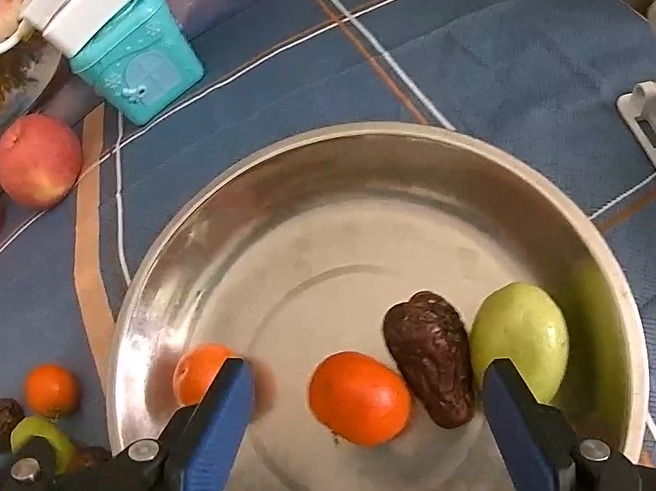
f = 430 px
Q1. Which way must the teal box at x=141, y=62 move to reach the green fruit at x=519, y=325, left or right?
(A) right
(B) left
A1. A

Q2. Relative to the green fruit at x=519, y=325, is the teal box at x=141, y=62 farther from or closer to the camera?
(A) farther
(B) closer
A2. A

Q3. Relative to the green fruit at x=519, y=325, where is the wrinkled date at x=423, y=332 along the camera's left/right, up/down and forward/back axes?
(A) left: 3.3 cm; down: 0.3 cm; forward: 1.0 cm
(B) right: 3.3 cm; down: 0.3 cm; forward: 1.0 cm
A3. A

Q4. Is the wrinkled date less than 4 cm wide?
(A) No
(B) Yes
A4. B

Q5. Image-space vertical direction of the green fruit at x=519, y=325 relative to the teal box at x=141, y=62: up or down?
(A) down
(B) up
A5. A

